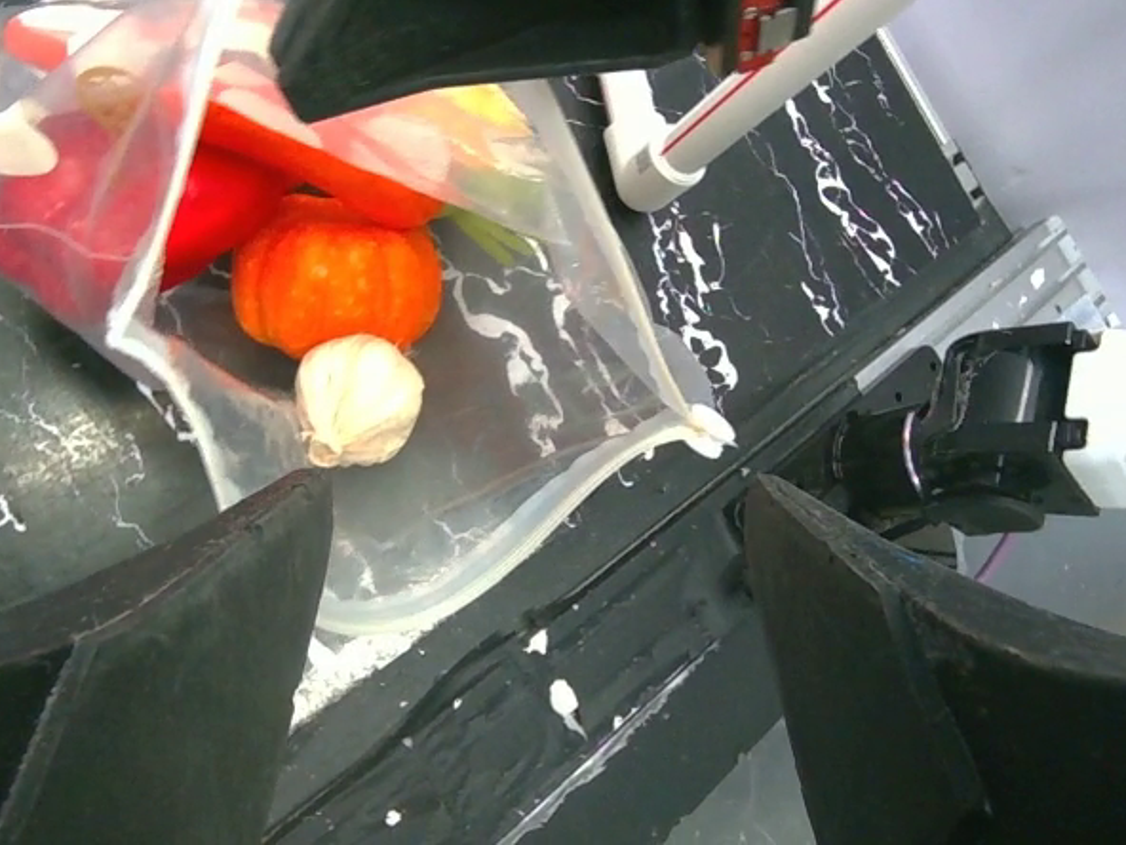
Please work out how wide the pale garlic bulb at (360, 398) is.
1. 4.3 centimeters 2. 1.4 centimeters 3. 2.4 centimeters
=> 1. 4.3 centimeters
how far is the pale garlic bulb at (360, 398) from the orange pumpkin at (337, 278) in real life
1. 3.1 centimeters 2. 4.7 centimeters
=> 2. 4.7 centimeters
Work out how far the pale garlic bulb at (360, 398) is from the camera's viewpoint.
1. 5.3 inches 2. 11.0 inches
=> 2. 11.0 inches
